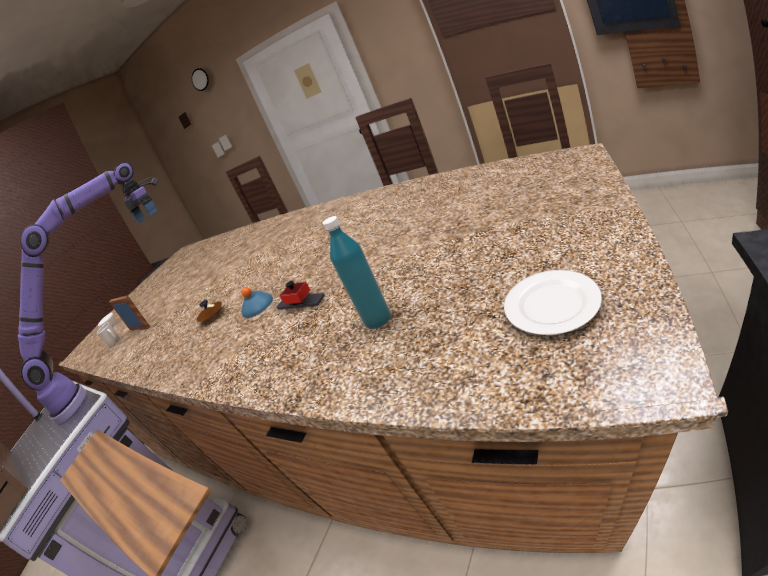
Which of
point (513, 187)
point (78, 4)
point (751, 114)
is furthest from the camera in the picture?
point (751, 114)

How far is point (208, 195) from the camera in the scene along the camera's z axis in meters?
4.368

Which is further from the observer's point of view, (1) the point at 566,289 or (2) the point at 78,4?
(2) the point at 78,4

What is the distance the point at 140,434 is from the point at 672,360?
2464 mm

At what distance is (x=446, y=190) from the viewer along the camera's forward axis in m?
1.437

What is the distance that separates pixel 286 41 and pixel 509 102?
218.9 cm

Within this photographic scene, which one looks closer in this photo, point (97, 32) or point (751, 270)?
point (751, 270)

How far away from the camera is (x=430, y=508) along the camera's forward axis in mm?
959

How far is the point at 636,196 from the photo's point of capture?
2553 millimetres

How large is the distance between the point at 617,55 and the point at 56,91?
5.579 metres

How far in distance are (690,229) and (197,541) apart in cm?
331.8

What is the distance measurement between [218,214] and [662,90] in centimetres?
494.9

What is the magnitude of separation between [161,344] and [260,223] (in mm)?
1055

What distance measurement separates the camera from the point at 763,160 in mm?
1405

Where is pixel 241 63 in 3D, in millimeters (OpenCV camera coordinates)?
(-1385, -2181, 3080)

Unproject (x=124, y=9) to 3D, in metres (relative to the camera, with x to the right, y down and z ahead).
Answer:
(-2.351, -2.523, 2.218)

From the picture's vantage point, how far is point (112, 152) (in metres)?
3.641

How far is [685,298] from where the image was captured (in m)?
1.590

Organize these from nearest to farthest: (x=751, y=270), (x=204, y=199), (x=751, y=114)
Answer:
(x=751, y=270)
(x=751, y=114)
(x=204, y=199)

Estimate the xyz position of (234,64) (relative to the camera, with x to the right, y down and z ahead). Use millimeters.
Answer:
(-1501, -2244, 3168)

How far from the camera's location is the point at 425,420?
1.961 ft

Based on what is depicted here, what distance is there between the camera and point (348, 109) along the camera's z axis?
3.057 meters

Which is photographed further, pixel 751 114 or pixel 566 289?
pixel 751 114
